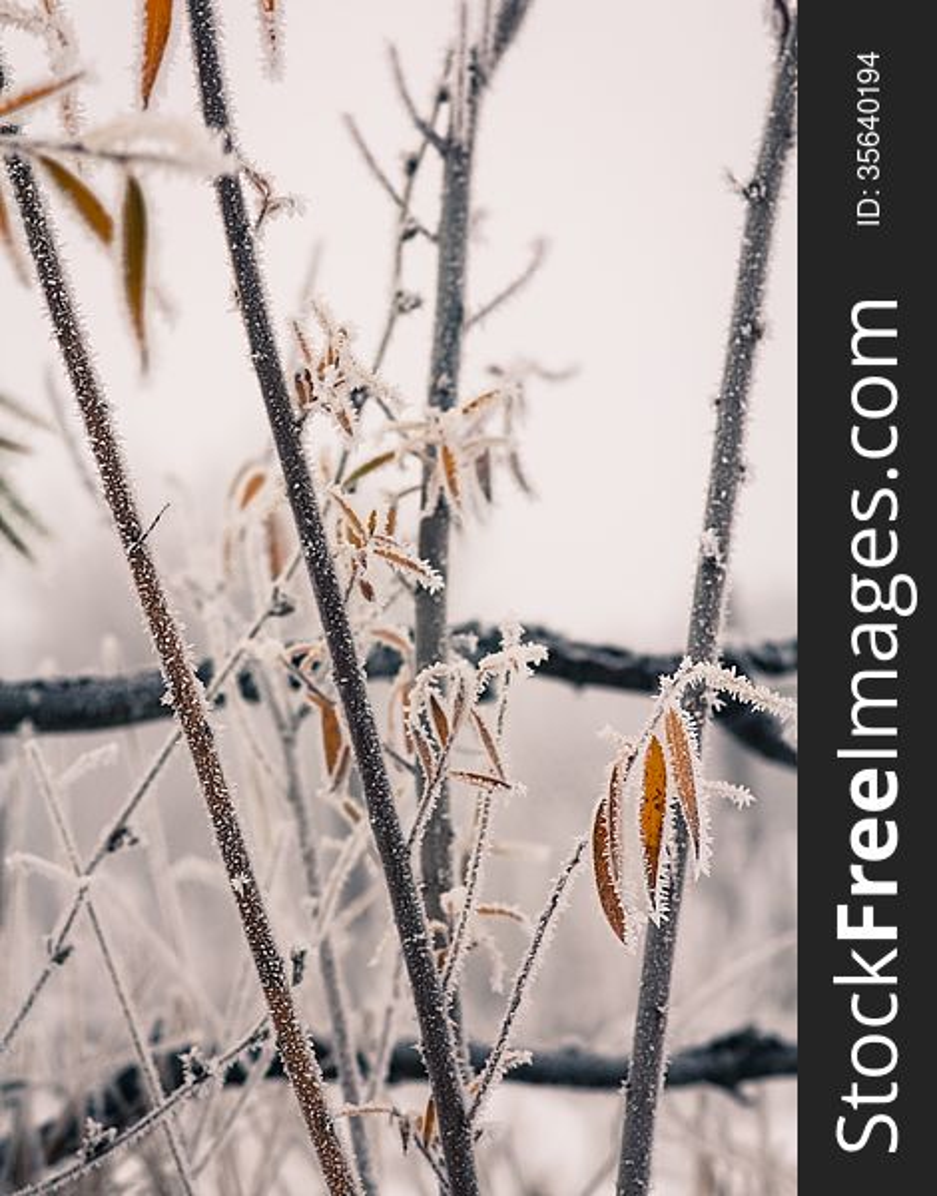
depth to the curled dry leaf located at x=136, y=260 = 43.2 cm
the thin twig located at x=114, y=971 z distance from camera = 57.7 cm
the bare branch located at x=383, y=176 depth estimate = 64.0 cm
the frost-covered branch located at x=325, y=937 camera depth = 62.1 cm
